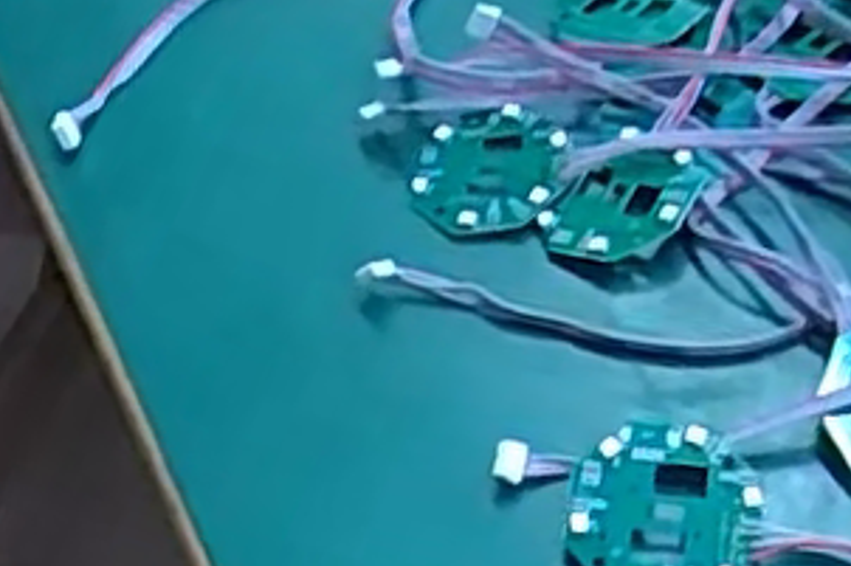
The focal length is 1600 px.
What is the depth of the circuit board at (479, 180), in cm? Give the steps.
Endpoints: (412, 168), (558, 167)
Actual size ≈ 3.1 cm
Size in the image = √((558 - 412)² + (168 - 167)²) = 146 px
Distance = focal length × actual size / size in the image = 1600 × 3.1 / 146 = 34.0 cm
